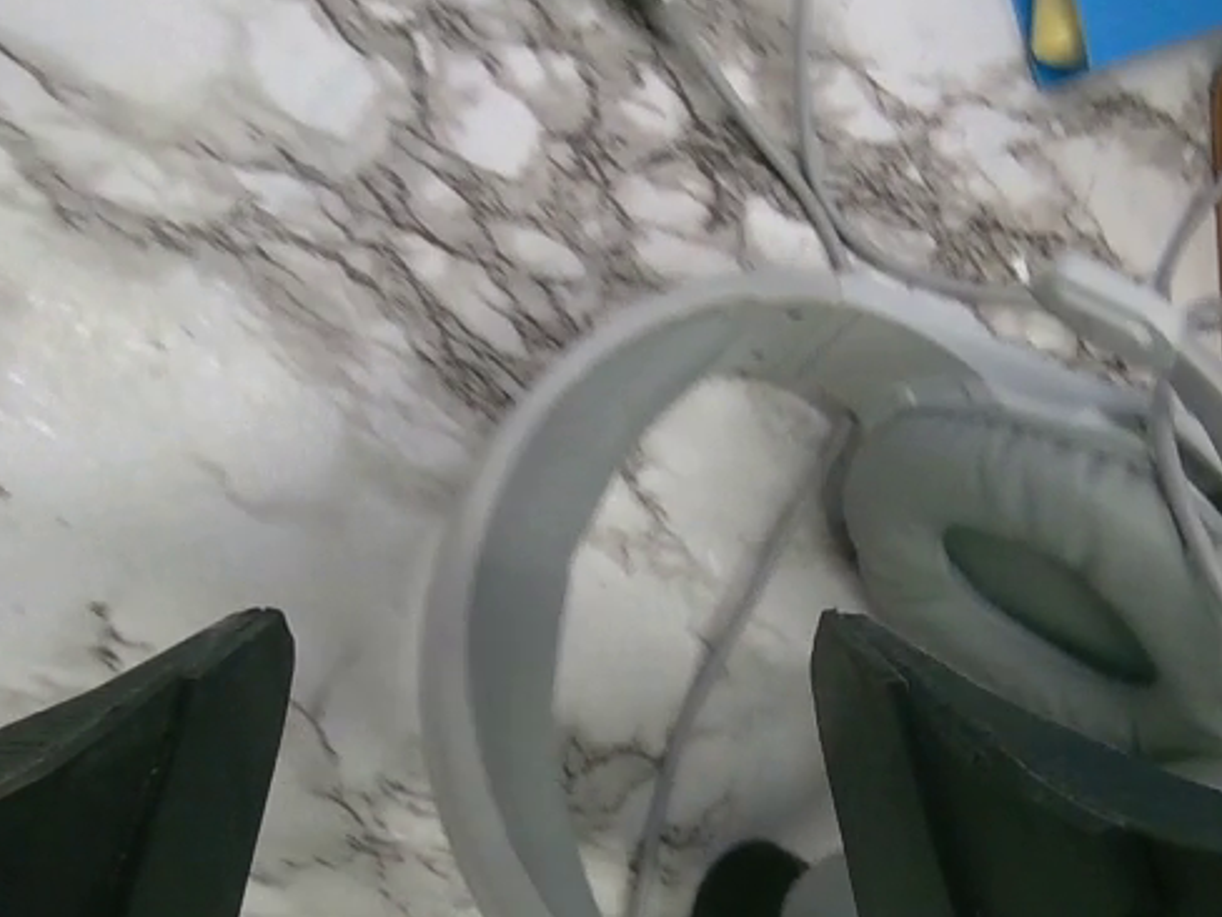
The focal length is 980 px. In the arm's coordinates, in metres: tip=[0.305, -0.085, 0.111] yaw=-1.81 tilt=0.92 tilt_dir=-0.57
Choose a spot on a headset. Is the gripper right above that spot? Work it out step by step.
Headset: pixel (1133, 607)
Where the gripper would land: (410, 582)
Offset right in the picture ≈ 0.134 m
Offset up in the picture ≈ -0.002 m
Picture right, in the arm's axes = (cos(yaw), sin(yaw)) = (cos(-1.81), sin(-1.81)) = (-0.237, -0.972)
Picture up, in the arm's axes = (-sin(yaw), cos(yaw)) = (0.972, -0.237)
Move = offset right × picture right + offset up × picture up = 0.134 × (-0.237, -0.972) + (-0.002) × (0.972, -0.237) = (-0.034, -0.130) m
Goal = tip + move = (0.305, -0.085) + (-0.034, -0.130) = (0.271, -0.215) m
Length of the move = √((-0.034)² + (-0.130)²) = 0.134 m
Lined up (within 0.02 m)? 0.134 ≥ 0.02, so no
